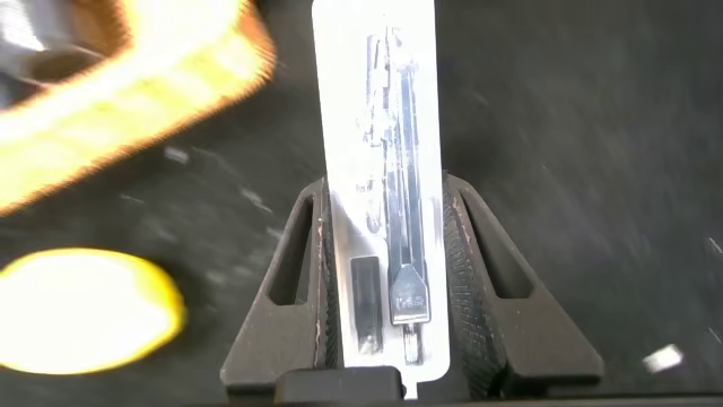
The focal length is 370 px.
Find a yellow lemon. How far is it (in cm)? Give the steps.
Position in the image: (92, 301)
Edge pixels: (92, 250), (92, 371)
Span in the image = 371 - 250 = 121 px
Real span ~ 6.0 cm
Distance = focal length * real span / span in the image = 370 * 6.0 / 121 = 18.3 cm
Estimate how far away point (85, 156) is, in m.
0.22
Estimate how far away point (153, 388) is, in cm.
22.1
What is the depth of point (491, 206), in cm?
22.5
